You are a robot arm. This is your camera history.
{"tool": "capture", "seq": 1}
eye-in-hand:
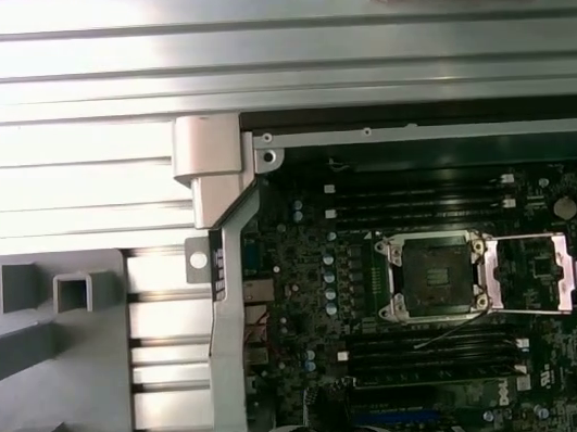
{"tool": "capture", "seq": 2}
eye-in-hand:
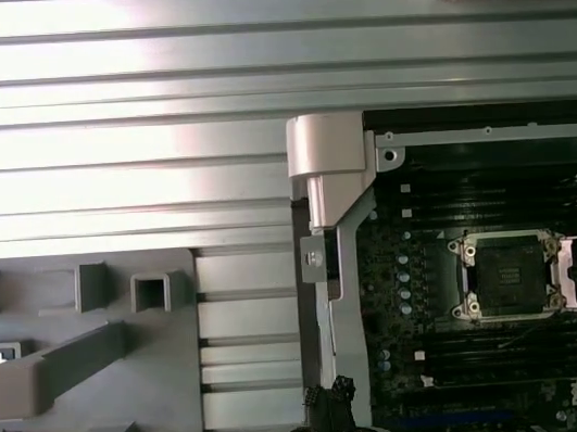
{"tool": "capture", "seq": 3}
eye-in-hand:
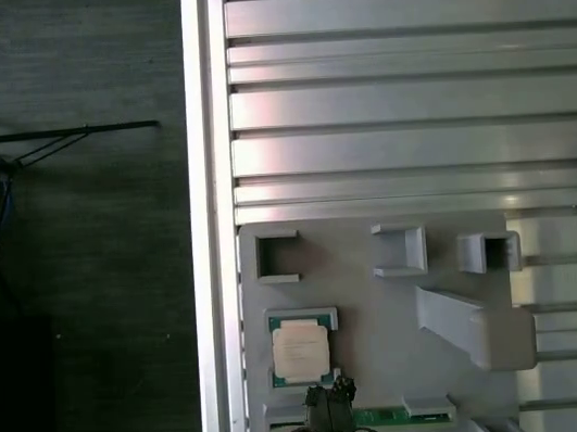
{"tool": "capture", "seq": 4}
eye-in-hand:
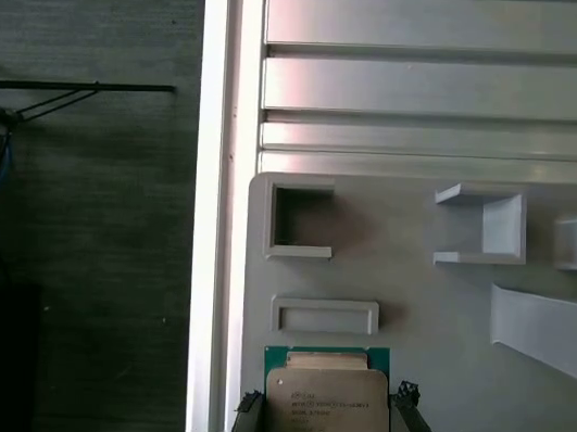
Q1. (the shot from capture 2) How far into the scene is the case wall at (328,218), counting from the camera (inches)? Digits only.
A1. 8.5

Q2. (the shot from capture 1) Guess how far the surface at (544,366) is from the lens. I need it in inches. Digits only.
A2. 13.9

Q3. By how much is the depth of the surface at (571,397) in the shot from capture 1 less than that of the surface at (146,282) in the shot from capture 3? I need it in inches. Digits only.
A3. 33.2

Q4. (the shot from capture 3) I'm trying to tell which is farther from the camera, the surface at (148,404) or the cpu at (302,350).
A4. surface at (148,404)

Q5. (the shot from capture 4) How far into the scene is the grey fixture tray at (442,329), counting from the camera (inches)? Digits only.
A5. 9.4

